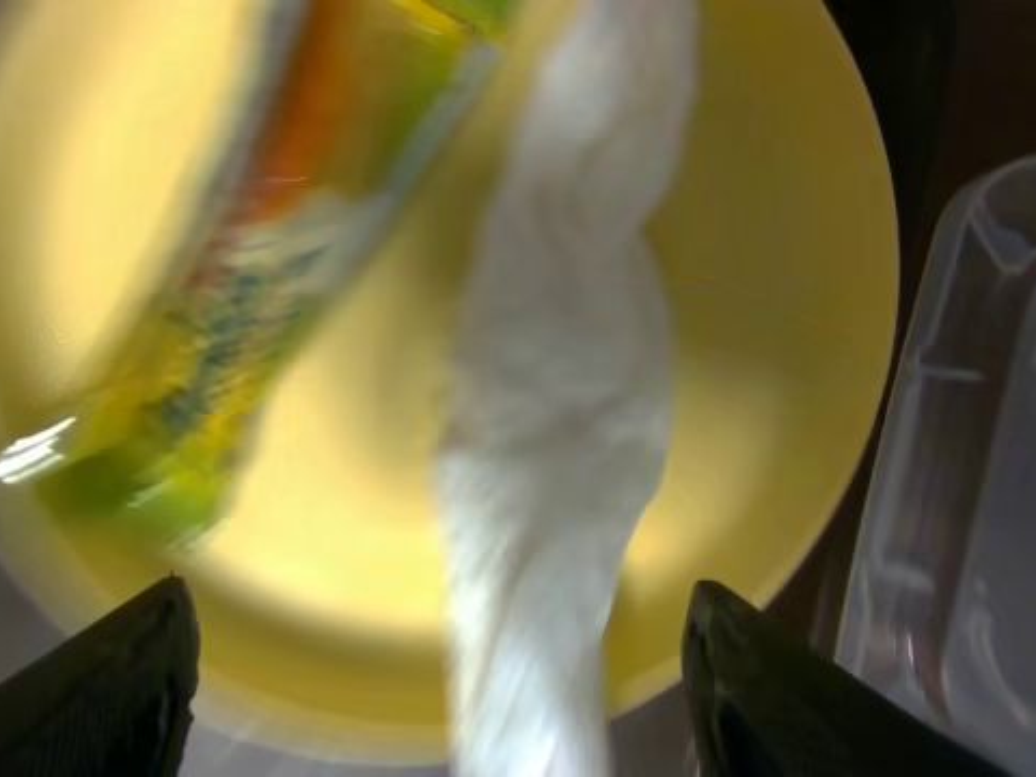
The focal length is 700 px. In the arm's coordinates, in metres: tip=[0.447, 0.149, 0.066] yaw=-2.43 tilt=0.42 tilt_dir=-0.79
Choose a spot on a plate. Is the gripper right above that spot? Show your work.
Plate: at (89, 85)
Where the gripper would land: (440, 549)
Error right in the picture ≈ -0.075 m
Error up in the picture ≈ 0.098 m
Picture right, in the arm's axes = (cos(yaw), sin(yaw)) = (cos(-2.43), sin(-2.43)) = (-0.757, -0.653)
Picture up, in the arm's axes = (-sin(yaw), cos(yaw)) = (0.653, -0.757)
Move = error right × picture right + error up × picture up = -0.075 × (-0.757, -0.653) + 0.098 × (0.653, -0.757) = (0.121, -0.025) m
Goal = tip + move = (0.447, 0.149) + (0.121, -0.025) = (0.568, 0.124) m
Distance to move = √(0.121² + (-0.025)²) = 0.124 m
Lined up (within 0.02 m)? 0.124 ≥ 0.02, so no
